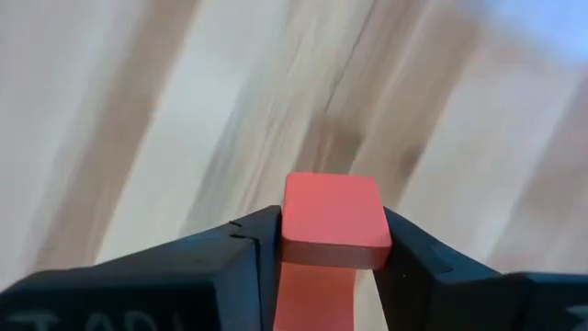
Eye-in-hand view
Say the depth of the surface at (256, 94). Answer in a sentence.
Relative to the camera, the surface at (256, 94) sits at a depth of 19.7cm.

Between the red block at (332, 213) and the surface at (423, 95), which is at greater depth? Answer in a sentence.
Between the red block at (332, 213) and the surface at (423, 95), the object deeper in the scene is the surface at (423, 95).

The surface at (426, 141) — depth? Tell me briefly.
From the lens, the surface at (426, 141) is about 21.5cm away.

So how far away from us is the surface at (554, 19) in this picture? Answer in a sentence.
From the viewpoint of this photo, the surface at (554, 19) is 21.7cm away.

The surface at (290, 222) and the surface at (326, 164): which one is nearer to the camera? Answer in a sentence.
Checking the surface at (290, 222) against the surface at (326, 164), the one with less depth is the surface at (290, 222).

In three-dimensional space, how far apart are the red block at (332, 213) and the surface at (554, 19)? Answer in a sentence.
A string stretched from the red block at (332, 213) to the surface at (554, 19) would measure 25.1cm.

